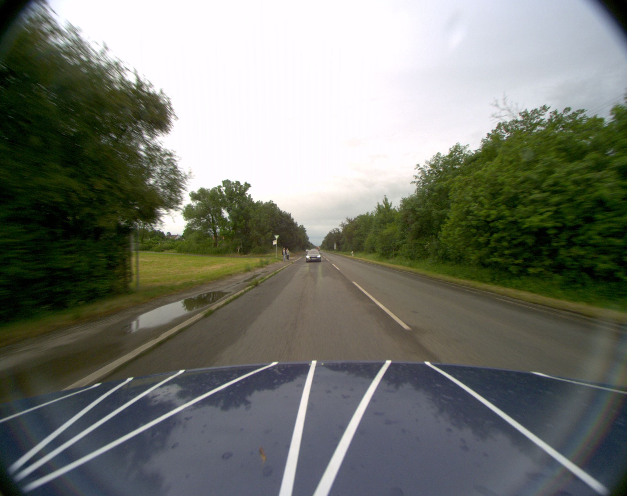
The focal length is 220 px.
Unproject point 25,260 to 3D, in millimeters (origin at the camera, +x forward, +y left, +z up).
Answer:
(4687, 6166, -220)

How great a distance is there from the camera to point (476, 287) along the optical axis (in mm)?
8820

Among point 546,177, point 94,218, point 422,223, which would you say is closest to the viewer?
point 94,218

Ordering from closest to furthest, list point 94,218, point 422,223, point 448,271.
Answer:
point 94,218
point 448,271
point 422,223

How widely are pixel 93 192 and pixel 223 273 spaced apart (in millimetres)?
9632

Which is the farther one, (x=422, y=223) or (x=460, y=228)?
(x=422, y=223)

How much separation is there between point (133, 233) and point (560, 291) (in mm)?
15197

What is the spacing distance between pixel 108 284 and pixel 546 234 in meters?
15.6

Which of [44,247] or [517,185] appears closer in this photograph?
[44,247]

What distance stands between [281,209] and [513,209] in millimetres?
50211

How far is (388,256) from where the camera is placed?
29590 mm

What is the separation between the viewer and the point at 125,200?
655cm

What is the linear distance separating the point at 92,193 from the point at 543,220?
13.3 meters

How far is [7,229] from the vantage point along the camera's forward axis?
176 inches

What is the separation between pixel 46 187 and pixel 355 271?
1447cm

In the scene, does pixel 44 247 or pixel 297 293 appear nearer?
pixel 44 247

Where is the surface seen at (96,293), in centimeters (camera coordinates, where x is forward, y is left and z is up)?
(632, 626, -123)

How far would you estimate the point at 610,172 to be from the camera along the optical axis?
6.81 metres

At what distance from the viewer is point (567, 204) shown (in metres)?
7.84

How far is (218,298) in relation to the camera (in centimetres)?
775

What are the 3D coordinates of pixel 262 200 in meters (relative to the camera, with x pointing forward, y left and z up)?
(60.68, 14.47, 13.60)

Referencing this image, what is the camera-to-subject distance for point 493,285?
32.5 feet

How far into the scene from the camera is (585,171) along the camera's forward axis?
744cm
